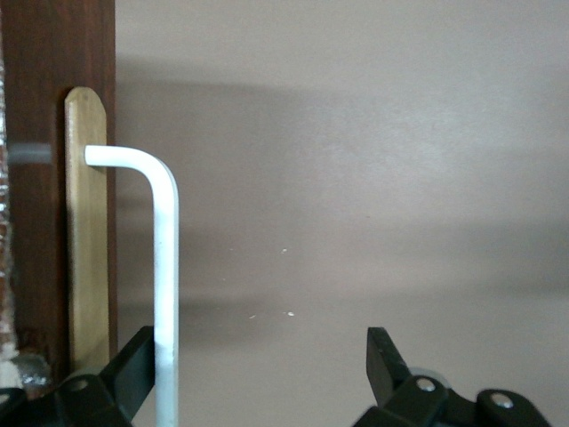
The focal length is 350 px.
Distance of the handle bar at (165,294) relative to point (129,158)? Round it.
About 5 cm
